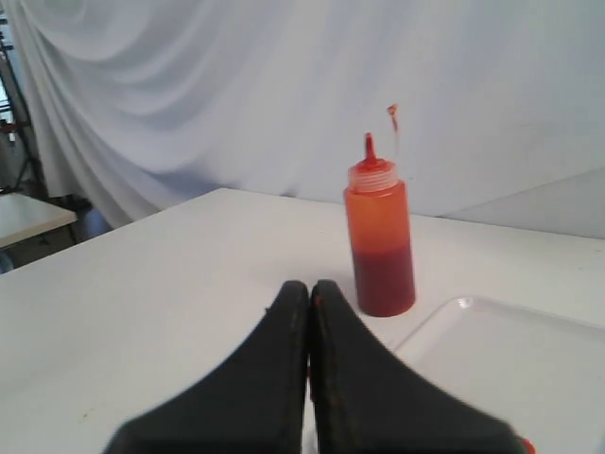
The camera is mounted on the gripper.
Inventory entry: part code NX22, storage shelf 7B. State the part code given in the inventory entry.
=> The part code is NX22.
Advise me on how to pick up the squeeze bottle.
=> Grip it gently around the middle of its body and keep it upright so that nothing squirts out of the tip.
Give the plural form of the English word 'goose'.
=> Geese
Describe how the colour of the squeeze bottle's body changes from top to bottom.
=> The body is a lighter orange-red in its upper part and a darker, deeper red in its lower part.
What depth does the camera see the bottle near column 380, row 241 at? Answer in a sentence.
=> The z-distance from the camera to the bottle near column 380, row 241 is 494 mm.
which one closer to camera, point column 406, row 128 or point column 525, row 78? Answer in a sentence.
=> Comparing how far point column 406, row 128 and point column 525, row 78 are from the camera, the nearer is point column 525, row 78.
Let me know the depth of point column 543, row 168. Answer in a sentence.
=> In this image, the depth of point column 543, row 168 is roughly 618 mm.
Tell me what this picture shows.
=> A red squeeze bottle with a pointed tip stands on a white surface beside a shallow white tray-like object, with a pale curtain or sheet behind and dark gripper fingers in the foreground.
